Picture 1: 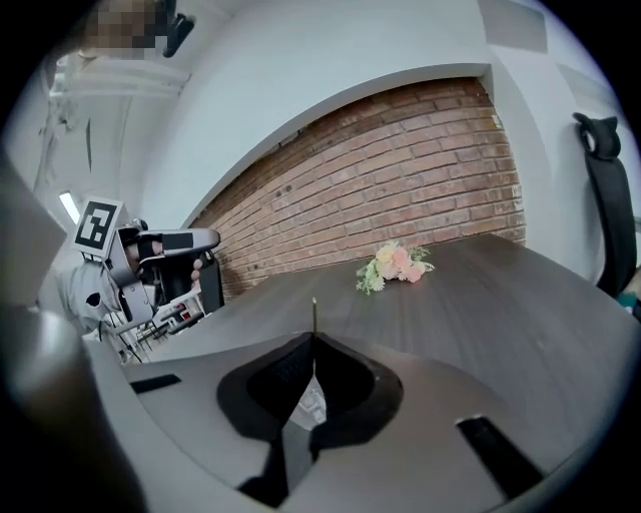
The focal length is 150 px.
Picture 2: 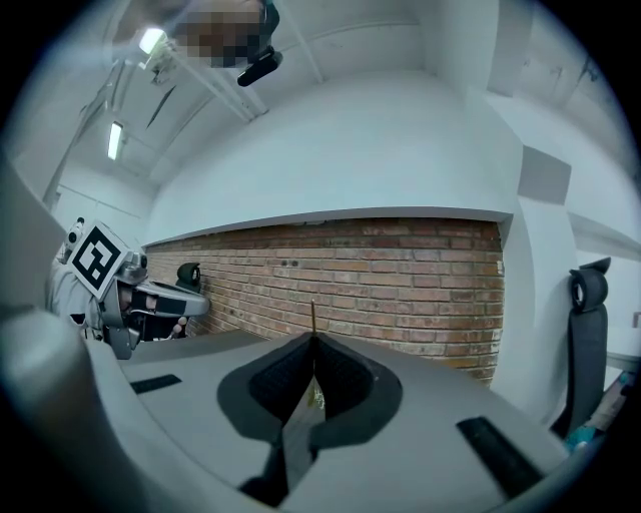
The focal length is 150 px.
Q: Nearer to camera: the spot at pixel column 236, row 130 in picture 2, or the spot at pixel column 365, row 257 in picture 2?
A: the spot at pixel column 365, row 257 in picture 2
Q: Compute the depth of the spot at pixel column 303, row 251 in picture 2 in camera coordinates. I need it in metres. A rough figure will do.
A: 0.80 m
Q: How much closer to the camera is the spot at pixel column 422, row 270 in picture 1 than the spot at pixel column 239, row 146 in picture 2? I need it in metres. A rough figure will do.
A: 0.80 m
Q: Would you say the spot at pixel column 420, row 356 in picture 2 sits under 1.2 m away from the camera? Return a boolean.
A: true
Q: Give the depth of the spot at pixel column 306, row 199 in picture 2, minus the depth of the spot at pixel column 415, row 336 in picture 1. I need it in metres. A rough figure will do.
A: 0.51 m
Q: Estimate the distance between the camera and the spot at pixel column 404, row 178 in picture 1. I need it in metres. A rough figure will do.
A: 0.51 m
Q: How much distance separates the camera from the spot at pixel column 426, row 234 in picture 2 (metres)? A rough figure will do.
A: 0.60 m
